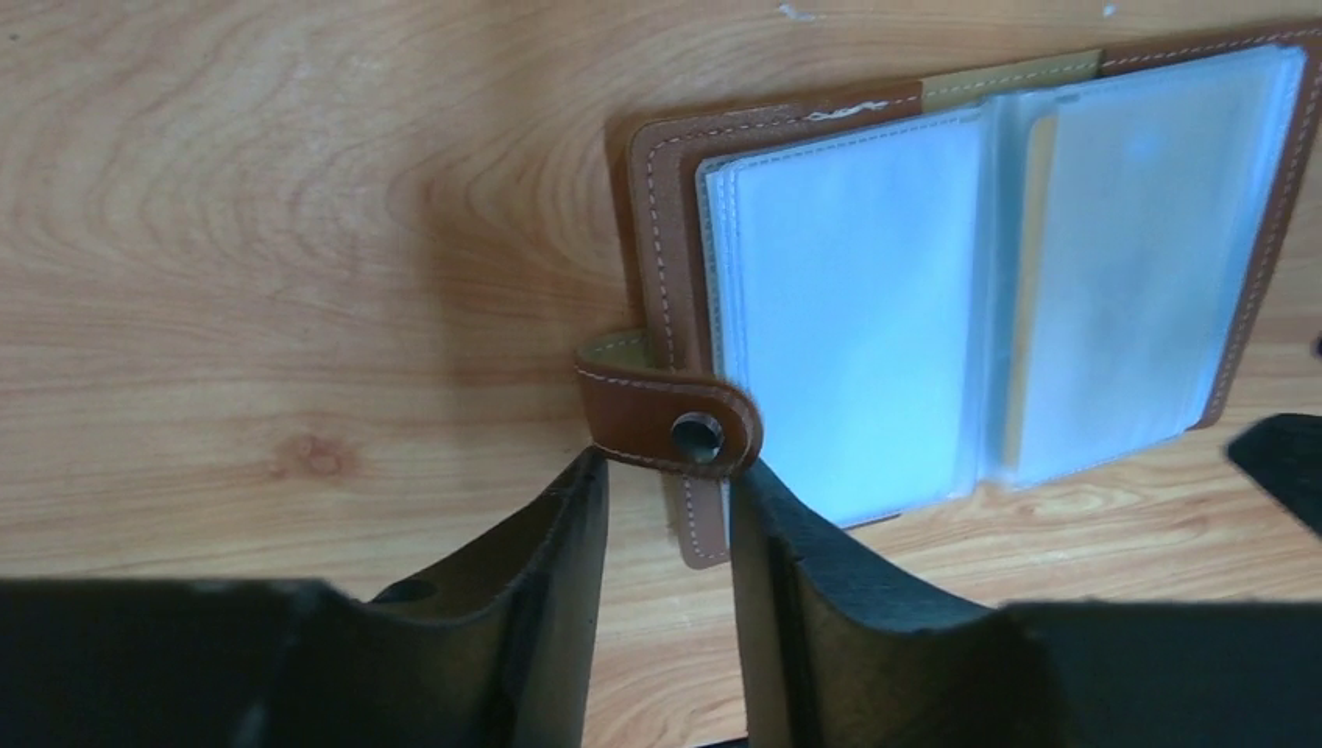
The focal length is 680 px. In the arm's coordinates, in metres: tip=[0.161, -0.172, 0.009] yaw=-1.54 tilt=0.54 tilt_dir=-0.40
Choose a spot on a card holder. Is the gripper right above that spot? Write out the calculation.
Card holder: at (1007, 396)
Spot straight below the gripper: (660, 447)
Error right in the picture ≈ 0.081 m
Error up in the picture ≈ 0.010 m
Picture right, in the arm's axes = (cos(yaw), sin(yaw)) = (cos(-1.54), sin(-1.54)) = (0.031, -1.000)
Picture up, in the arm's axes = (-sin(yaw), cos(yaw)) = (1.000, 0.031)
Move = error right × picture right + error up × picture up = 0.081 × (0.031, -1.000) + 0.010 × (1.000, 0.031) = (0.013, -0.081) m
New position = tip + move = (0.161, -0.172) + (0.013, -0.081) = (0.174, -0.253) m
Length of the move = √(0.013² + (-0.081)²) = 0.082 m
Lined up (within 0.02 m)? 0.082 ≥ 0.02, so no
